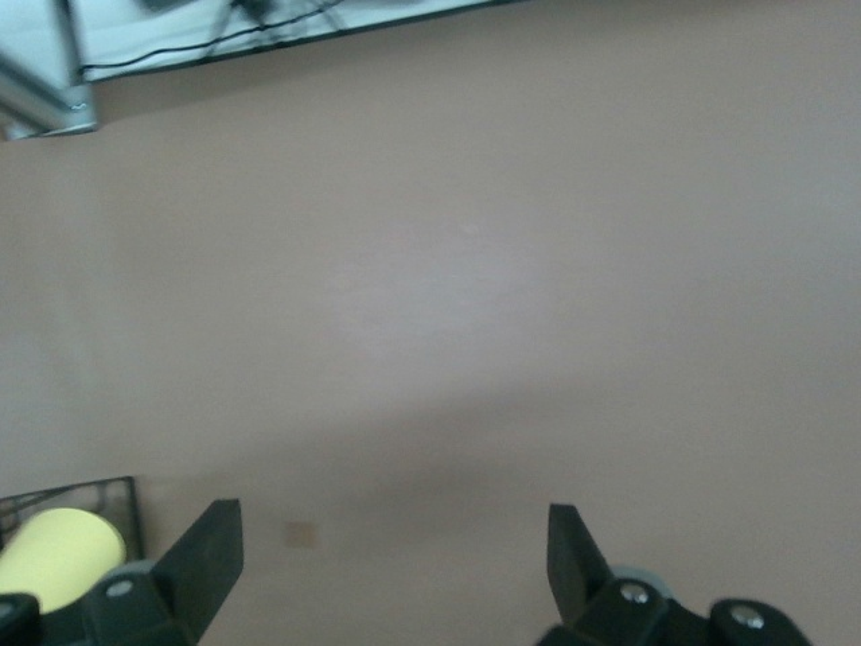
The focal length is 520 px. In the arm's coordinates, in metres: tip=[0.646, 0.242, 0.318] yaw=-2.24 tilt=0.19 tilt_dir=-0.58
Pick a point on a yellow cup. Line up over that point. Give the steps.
Yellow cup: pixel (61, 551)
Going straight down, the gripper lands at: (425, 415)
Gap right in the image ≈ -0.259 m
Gap up in the image ≈ -0.084 m
Image right, in the arm's axes = (cos(yaw), sin(yaw)) = (cos(-2.24), sin(-2.24)) = (-0.620, -0.784)
Image up, in the arm's axes = (-sin(yaw), cos(yaw)) = (0.784, -0.620)
Move = gap right × image right + gap up × image up = -0.259 × (-0.620, -0.784) + (-0.084) × (0.784, -0.620) = (0.095, 0.255) m
Target = tip + move = (0.646, 0.242) + (0.095, 0.255) = (0.741, 0.497) m
Distance to move = √(0.095² + 0.255²) = 0.272 m
Lined up before moving (within 0.02 m)? 0.272 ≥ 0.02, so no
